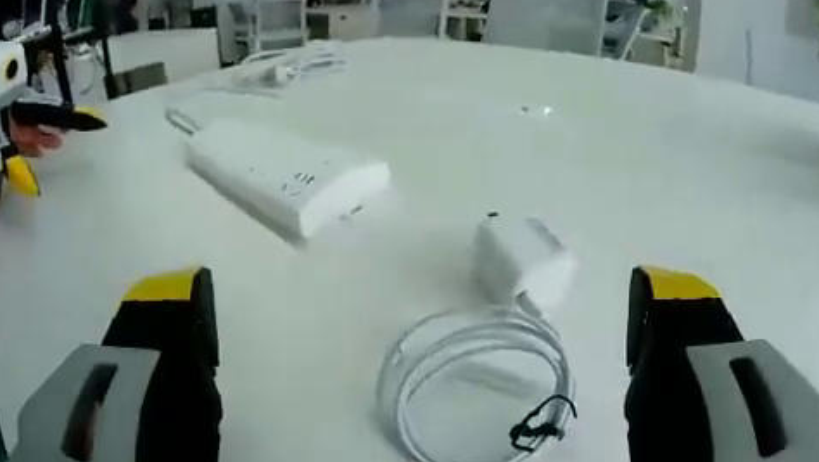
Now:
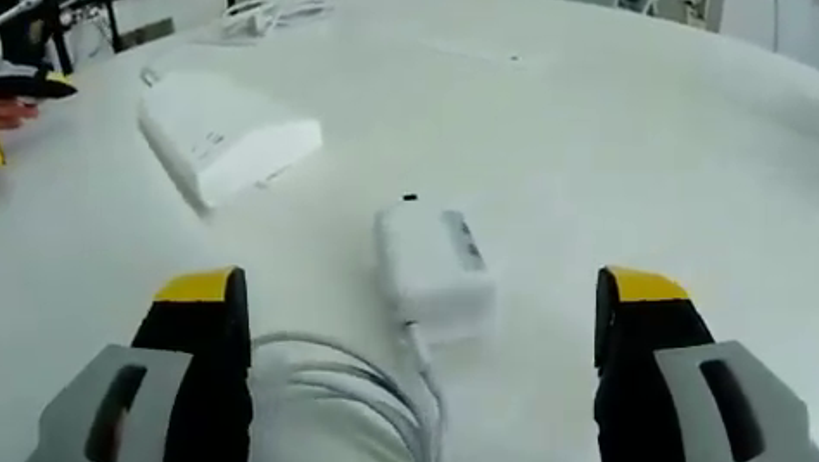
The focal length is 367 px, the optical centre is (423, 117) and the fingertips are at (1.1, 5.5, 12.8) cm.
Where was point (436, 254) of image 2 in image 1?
[532, 245]
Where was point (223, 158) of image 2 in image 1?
[318, 195]
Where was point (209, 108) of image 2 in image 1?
[276, 150]
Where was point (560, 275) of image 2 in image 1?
[603, 273]
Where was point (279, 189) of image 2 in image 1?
[362, 220]
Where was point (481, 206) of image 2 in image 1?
[548, 216]
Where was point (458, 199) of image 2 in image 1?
[530, 212]
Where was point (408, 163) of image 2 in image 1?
[466, 194]
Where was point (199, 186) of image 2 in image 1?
[299, 219]
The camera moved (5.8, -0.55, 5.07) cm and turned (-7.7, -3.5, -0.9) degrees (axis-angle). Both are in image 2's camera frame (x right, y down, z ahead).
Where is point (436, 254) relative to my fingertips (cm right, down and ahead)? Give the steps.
Same point in image 1: (532, 245)
Lens distortion: too large to triangulate
Depth by eye ~ 11.7 cm
Right of the camera ~ 0.4 cm
Down from the camera ~ 4.6 cm
From the fingertips = (right, down, depth) - fingertips = (0.4, 4.6, 11.7) - (1.1, 5.5, 12.8) = (-0.7, -0.9, -1.1) cm
Would the fingertips close on that exact spot? yes
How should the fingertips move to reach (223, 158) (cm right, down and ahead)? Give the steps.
Same point in image 1: (318, 195)
Lens distortion: too large to triangulate
Depth by eye ~ 18.4 cm
Right of the camera ~ -11.3 cm
Down from the camera ~ 2.3 cm
From the fingertips = (right, down, depth) - fingertips = (-11.3, 2.3, 18.4) - (1.1, 5.5, 12.8) = (-12.4, -3.2, 5.6) cm
Would the fingertips close on that exact spot? no
